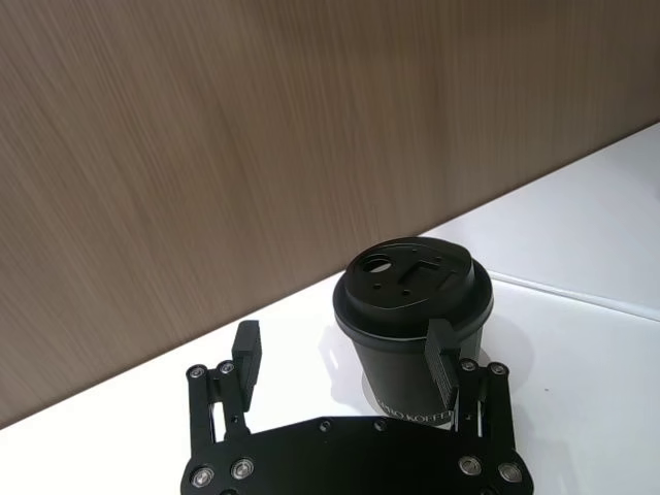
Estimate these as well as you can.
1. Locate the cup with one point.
column 404, row 356
